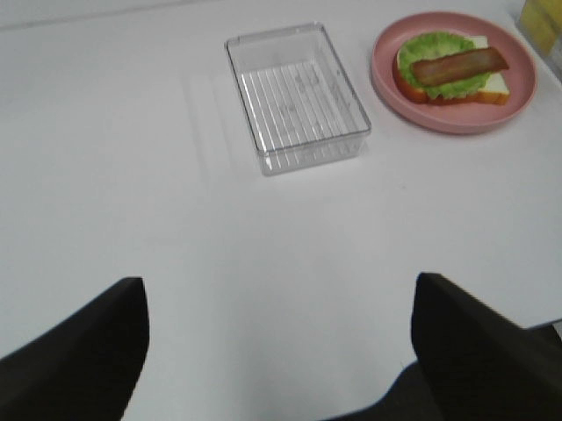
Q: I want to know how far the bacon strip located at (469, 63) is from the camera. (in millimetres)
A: It's roughly 557 millimetres from the lens.
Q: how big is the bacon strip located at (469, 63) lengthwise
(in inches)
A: 4.7 inches, roughly.
